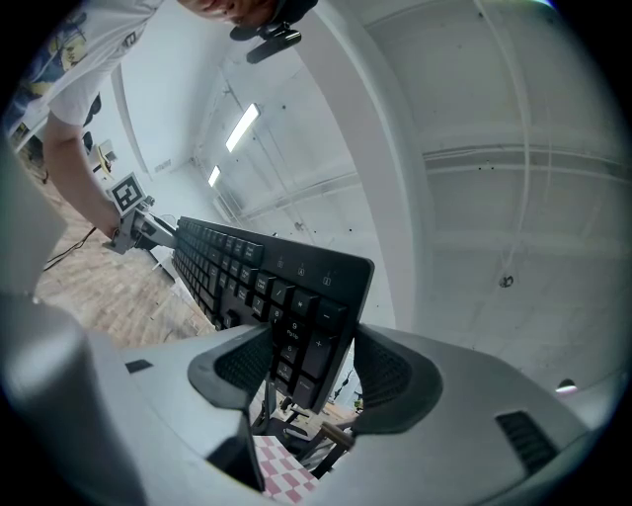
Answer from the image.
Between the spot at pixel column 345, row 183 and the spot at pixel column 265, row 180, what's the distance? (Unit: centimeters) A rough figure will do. Around 205 centimeters.
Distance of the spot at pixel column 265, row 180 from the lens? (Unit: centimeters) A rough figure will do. Its depth is about 331 centimeters.
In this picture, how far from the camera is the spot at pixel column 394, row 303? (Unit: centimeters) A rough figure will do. It's 140 centimeters away.
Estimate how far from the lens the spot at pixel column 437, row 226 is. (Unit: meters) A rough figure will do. Roughly 1.74 meters.
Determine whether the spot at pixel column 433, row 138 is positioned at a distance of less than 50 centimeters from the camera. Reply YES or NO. NO
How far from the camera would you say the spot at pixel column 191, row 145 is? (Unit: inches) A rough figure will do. 137 inches, roughly.
